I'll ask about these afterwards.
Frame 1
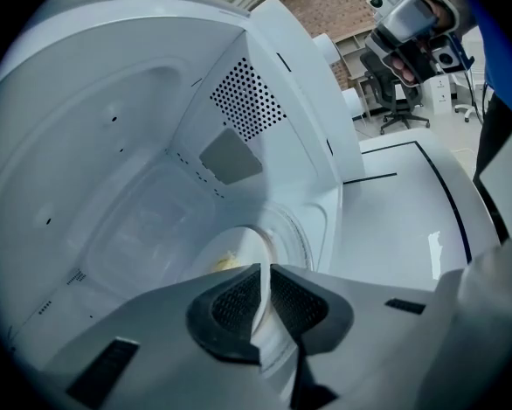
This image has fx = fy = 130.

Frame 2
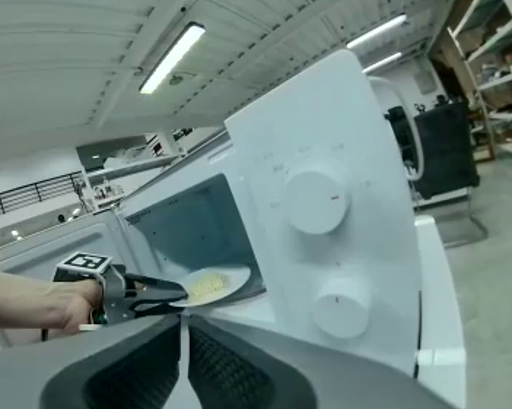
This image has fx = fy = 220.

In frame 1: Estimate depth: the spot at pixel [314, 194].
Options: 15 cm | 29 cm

15 cm

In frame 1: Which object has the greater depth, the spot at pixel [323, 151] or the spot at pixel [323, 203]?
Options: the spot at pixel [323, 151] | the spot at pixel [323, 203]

the spot at pixel [323, 203]

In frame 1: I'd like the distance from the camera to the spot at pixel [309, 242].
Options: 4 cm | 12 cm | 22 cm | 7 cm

12 cm

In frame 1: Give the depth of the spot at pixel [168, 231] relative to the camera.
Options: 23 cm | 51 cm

23 cm

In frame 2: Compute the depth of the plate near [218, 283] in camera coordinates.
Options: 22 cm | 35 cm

35 cm

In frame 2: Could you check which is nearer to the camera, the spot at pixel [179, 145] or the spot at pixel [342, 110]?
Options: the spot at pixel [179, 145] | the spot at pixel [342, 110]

the spot at pixel [342, 110]

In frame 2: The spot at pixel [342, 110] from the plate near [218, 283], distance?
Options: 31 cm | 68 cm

31 cm

